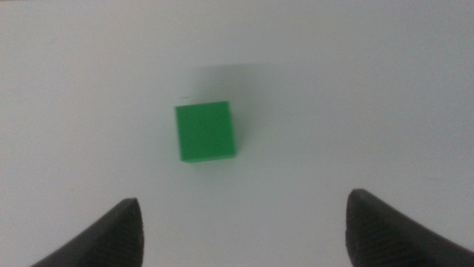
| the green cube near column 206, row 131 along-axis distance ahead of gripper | 7in |
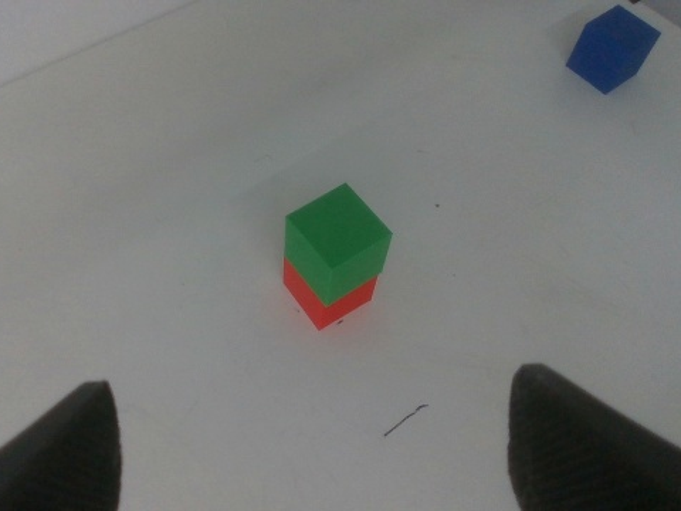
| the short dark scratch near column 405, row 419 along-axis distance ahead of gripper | 11in |
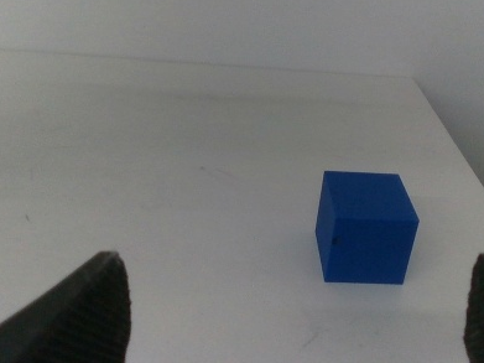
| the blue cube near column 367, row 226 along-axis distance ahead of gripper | 7in |
